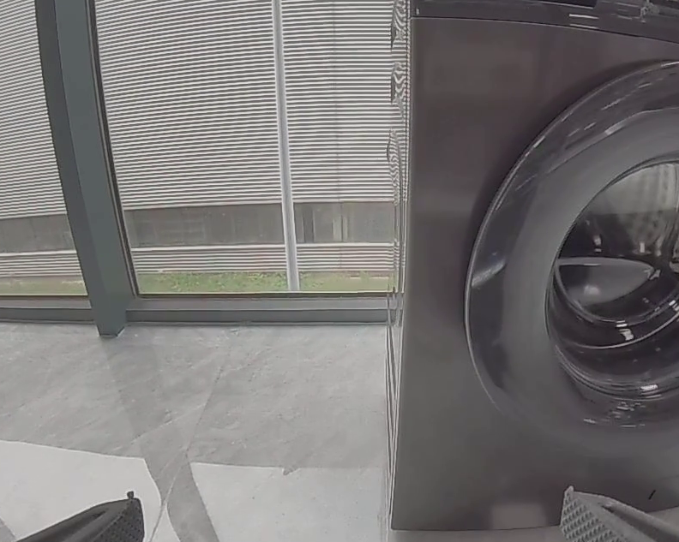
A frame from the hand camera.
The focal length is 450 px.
Input: Say the depth of the machine at 620,221. Reply in plain English.
Output: Roughly 45 centimetres from the viewpoint.
Input: camera to the spot at 136,59 distance pls
Reply in plain English.
Output: About 108 centimetres.
Input: distance from camera to the spot at 244,91? Reply in plain English.
Output: 111 centimetres from the camera.
Input: Is the spot at 12,38 at less than 200 centimetres from the camera? (yes/no)
Output: Yes.
Input: Along the viewing direction, how far away is the spot at 184,491? Reply in plain English.
Output: 74 centimetres or so.
Input: Please verify whether the lens is less than 19 centimetres from the spot at 639,256. (yes/no)
Output: No.
